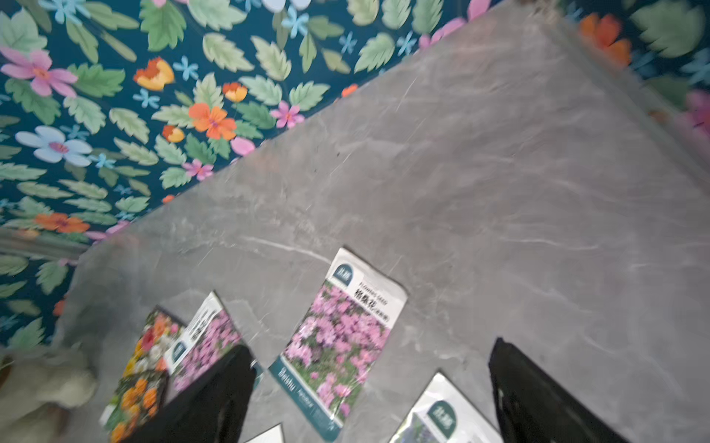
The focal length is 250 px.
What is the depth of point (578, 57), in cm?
30.3
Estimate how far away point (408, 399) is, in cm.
25.1
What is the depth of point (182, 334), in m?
0.416
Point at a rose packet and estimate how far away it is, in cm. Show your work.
Position in the image: (324, 363)
Edges: (299, 323), (371, 366)
Apparent span = sqrt((371 - 299)**2 + (366 - 323)**2) = 84 px
True span ~ 10.8 cm
Distance = focal length * true span / apparent span = 250 * 10.8 / 84 = 32.1 cm
